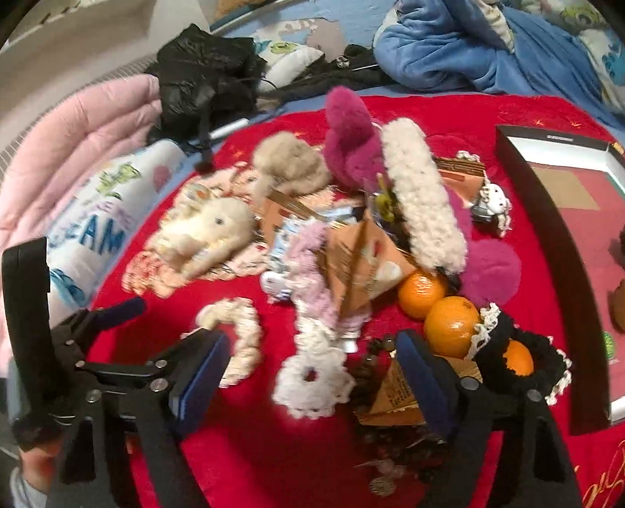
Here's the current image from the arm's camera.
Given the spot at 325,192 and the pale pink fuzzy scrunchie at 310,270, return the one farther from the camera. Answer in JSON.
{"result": "spot at 325,192"}
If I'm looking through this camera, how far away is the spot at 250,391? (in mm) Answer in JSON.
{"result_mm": 144}
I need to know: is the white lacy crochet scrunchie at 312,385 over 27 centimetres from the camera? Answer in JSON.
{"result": false}
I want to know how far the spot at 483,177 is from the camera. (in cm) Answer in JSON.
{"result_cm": 14.7}
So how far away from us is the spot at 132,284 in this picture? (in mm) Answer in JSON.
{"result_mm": 269}
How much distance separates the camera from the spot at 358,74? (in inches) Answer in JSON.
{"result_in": 26.4}
